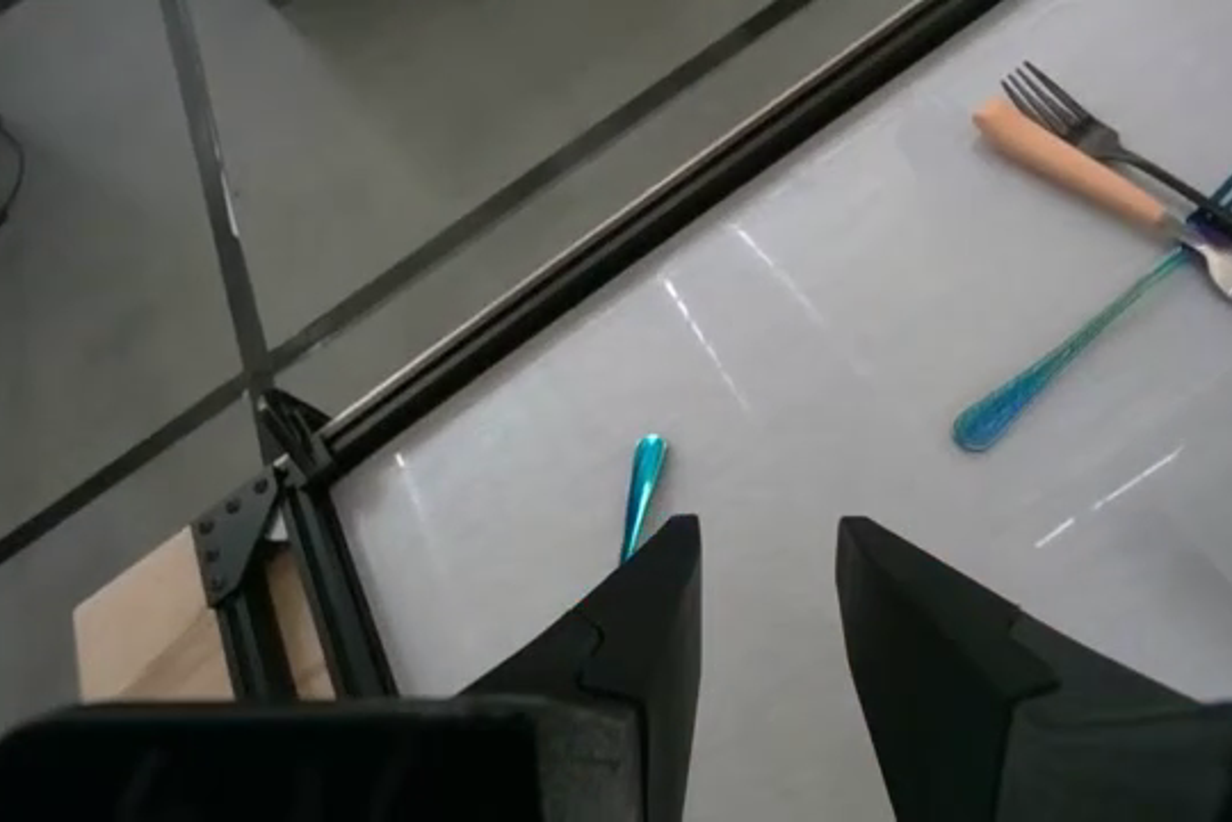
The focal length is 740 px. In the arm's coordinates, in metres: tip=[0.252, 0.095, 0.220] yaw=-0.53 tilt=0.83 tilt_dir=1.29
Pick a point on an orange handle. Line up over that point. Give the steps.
Orange handle: pixel (1020, 138)
Going straight down, the gripper lands at: (871, 692)
Gap right in the picture ≈ 0.103 m
Gap up in the picture ≈ 0.265 m
Picture right, in the arm's axes = (cos(yaw), sin(yaw)) = (cos(-0.53), sin(-0.53)) = (0.863, -0.506)
Picture up, in the arm's axes = (-sin(yaw), cos(yaw)) = (0.506, 0.863)
Move = gap right × picture right + gap up × picture up = 0.103 × (0.863, -0.506) + 0.265 × (0.506, 0.863) = (0.223, 0.177) m
New position = tip + move = (0.252, 0.095) + (0.223, 0.177) = (0.475, 0.272) m
Length of the move = √(0.223² + 0.177²) = 0.285 m
Lined up before the move (within 0.02 m)? 0.285 ≥ 0.02, so no
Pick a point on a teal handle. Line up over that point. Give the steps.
Teal handle: pixel (979, 425)
Going straight down, the gripper lands at: (871, 692)
Gap right in the picture ≈ 0.059 m
Gap up in the picture ≈ 0.112 m
Picture right, in the arm's axes = (cos(yaw), sin(yaw)) = (cos(-0.53), sin(-0.53)) = (0.863, -0.506)
Picture up, in the arm's axes = (-sin(yaw), cos(yaw)) = (0.506, 0.863)
Move = gap right × picture right + gap up × picture up = 0.059 × (0.863, -0.506) + 0.112 × (0.506, 0.863) = (0.108, 0.067) m
New position = tip + move = (0.252, 0.095) + (0.108, 0.067) = (0.360, 0.162) m
Length of the move = √(0.108² + 0.067²) = 0.127 m
Lined up before the move (within 0.02 m)? 0.127 ≥ 0.02, so no
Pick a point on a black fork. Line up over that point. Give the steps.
Black fork: pixel (1041, 99)
Going straight down, the gripper lands at: (871, 692)
Gap right in the picture ≈ 0.119 m
Gap up in the picture ≈ 0.292 m
Picture right, in the arm's axes = (cos(yaw), sin(yaw)) = (cos(-0.53), sin(-0.53)) = (0.863, -0.506)
Picture up, in the arm's axes = (-sin(yaw), cos(yaw)) = (0.506, 0.863)
Move = gap right × picture right + gap up × picture up = 0.119 × (0.863, -0.506) + 0.292 × (0.506, 0.863) = (0.250, 0.192) m
New position = tip + move = (0.252, 0.095) + (0.250, 0.192) = (0.502, 0.287) m
Length of the move = √(0.250² + 0.192²) = 0.315 m
Lined up before the move (within 0.02 m)? 0.315 ≥ 0.02, so no
